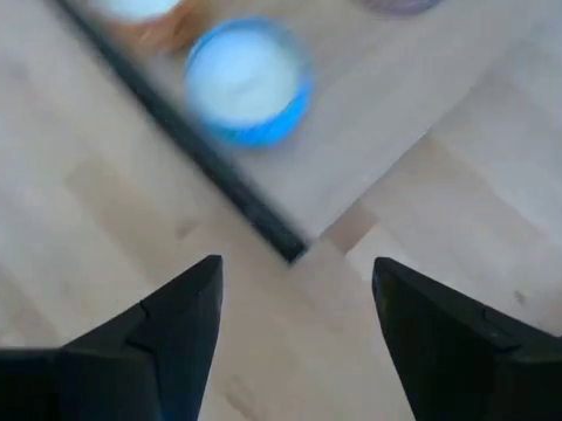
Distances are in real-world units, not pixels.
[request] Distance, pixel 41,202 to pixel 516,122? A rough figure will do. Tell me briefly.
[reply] Best guess: 46 centimeters.
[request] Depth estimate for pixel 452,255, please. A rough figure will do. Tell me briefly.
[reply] Around 35 centimeters.
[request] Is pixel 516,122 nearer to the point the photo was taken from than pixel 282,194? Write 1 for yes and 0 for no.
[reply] 0
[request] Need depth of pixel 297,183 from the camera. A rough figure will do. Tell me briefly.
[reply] 21 centimeters or so.
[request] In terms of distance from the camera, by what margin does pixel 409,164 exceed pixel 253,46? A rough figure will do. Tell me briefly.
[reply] About 17 centimeters.
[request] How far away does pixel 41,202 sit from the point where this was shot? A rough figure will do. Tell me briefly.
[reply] Depth: 36 centimeters.
